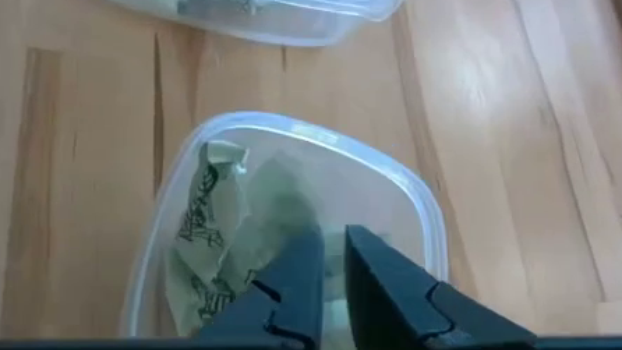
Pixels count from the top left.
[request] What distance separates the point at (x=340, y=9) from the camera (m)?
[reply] 0.168m
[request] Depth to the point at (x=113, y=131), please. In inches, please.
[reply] 6.3in
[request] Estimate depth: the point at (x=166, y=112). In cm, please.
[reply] 17.2cm
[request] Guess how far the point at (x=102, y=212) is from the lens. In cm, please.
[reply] 15.2cm
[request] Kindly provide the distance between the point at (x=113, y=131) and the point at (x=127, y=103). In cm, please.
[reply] 1.2cm
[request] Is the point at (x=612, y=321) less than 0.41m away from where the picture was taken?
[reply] Yes
